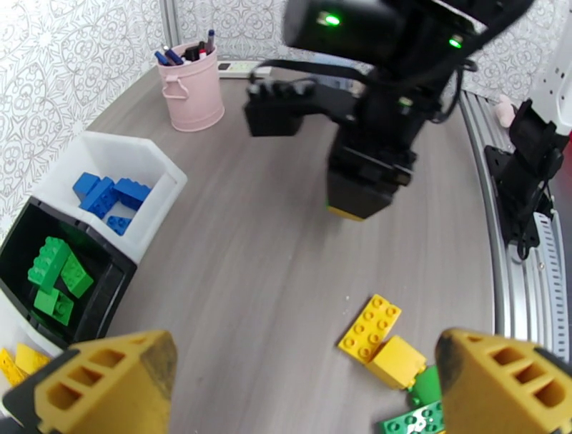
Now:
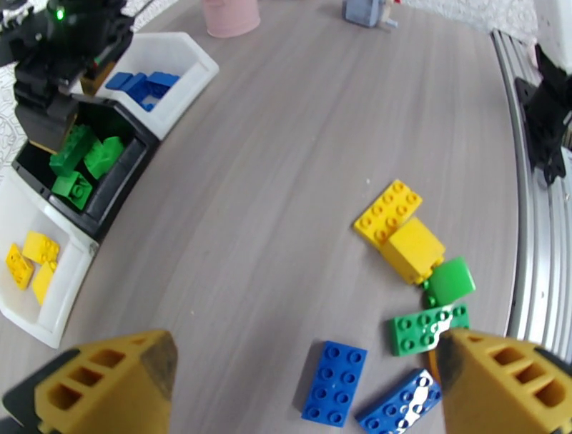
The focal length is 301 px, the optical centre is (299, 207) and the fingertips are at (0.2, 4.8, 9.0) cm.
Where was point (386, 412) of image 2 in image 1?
out of view
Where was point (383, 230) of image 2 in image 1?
[366, 348]
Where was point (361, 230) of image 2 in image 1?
[345, 349]
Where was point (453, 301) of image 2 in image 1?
[436, 400]
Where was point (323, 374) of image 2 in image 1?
out of view
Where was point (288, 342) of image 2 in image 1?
out of view
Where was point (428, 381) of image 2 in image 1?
out of view
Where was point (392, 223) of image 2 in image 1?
[375, 340]
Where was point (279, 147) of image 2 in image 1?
[257, 268]
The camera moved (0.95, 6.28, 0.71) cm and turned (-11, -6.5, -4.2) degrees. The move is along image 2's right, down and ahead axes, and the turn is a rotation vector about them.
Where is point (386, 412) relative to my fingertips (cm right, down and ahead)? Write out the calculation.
In image 1: out of view, so can't triangulate
Depth by eye ≈ 16.4 cm
Right of the camera ≈ 6.1 cm
Down from the camera ≈ 14.5 cm
From the fingertips = (right, down, depth) − fingertips = (6.1, 14.5, 16.4) − (0.2, 4.8, 9.0) = (5.9, 9.7, 7.4) cm
Is that point where the fingertips would close? no
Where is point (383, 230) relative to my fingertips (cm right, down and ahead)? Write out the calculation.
In image 1: (366, 348)
Lens distortion: too large to triangulate
Depth by eye ≈ 24.1 cm
Right of the camera ≈ 6.9 cm
Down from the camera ≈ 1.9 cm
From the fingertips = (right, down, depth) − fingertips = (6.9, 1.9, 24.1) − (0.2, 4.8, 9.0) = (6.7, -2.9, 15.1) cm
Is that point where the fingertips would close? no
